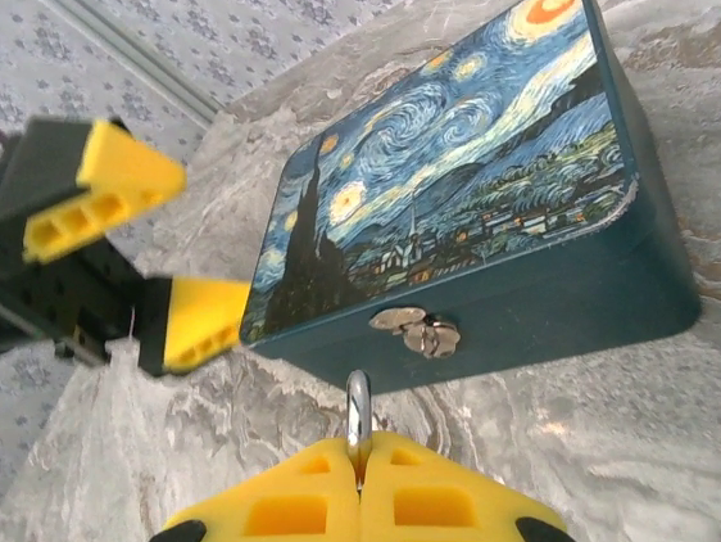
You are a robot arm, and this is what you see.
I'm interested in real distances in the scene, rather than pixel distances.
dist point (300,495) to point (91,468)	47 centimetres
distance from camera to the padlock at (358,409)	9 centimetres
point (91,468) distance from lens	45 centimetres
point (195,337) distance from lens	27 centimetres
